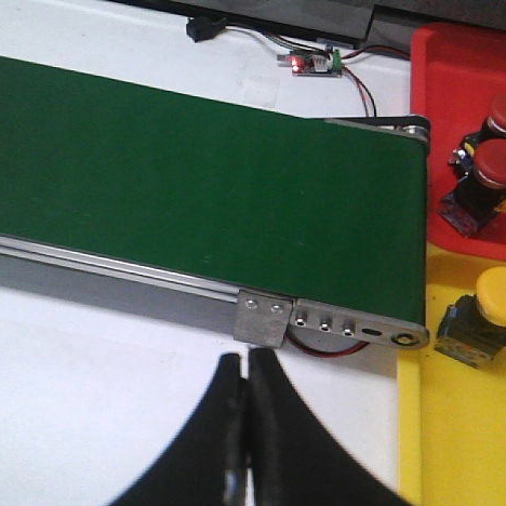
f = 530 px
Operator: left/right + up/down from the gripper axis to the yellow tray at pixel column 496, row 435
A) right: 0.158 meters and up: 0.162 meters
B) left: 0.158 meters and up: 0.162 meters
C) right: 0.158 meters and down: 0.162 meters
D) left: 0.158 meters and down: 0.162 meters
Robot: C
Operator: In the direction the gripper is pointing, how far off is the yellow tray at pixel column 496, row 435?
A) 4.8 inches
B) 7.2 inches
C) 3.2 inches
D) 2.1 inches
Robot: B
